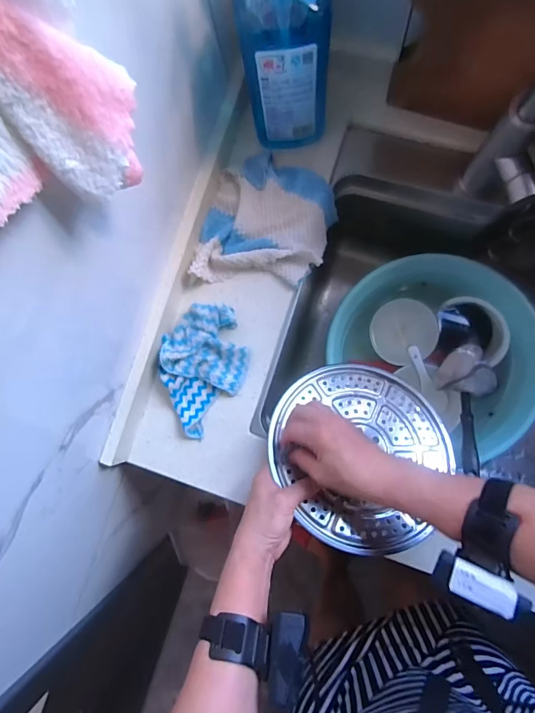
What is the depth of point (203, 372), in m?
0.487
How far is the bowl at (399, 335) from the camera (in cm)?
67.0
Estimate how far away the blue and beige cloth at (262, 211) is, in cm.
53.0
